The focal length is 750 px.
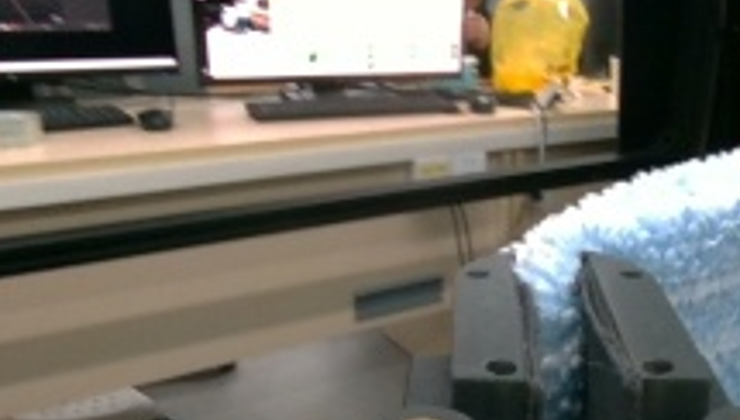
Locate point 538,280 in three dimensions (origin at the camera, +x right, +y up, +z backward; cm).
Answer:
(2.4, -1.0, -10.2)

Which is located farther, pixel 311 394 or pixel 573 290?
pixel 311 394

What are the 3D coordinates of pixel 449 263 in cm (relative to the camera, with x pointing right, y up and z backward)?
(17.3, -11.6, -160.5)

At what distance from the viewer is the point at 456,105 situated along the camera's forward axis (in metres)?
1.695

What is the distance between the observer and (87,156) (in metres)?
1.234

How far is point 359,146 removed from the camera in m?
1.412

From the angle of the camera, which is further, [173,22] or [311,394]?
[311,394]

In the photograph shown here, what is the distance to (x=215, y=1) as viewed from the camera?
5.233 ft

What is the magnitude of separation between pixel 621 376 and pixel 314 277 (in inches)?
55.30

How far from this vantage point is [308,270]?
1.460 metres

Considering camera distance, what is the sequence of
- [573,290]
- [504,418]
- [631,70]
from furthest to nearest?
[631,70] > [573,290] > [504,418]

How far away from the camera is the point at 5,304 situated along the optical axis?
124.5 cm

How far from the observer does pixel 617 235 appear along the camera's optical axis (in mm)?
112

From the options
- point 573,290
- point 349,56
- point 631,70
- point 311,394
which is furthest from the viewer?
point 311,394

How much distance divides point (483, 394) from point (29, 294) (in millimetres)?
1303

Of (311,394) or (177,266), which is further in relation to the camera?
(311,394)

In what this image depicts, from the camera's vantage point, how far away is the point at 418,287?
1584 millimetres

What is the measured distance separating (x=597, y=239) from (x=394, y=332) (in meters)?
2.053

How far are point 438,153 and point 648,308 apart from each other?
142.9 centimetres

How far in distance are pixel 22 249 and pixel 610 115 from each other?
1244mm

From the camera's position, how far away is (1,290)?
1.236 m

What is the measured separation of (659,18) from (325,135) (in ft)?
2.091

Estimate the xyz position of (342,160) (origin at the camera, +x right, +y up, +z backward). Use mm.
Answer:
(-45, 89, -1403)
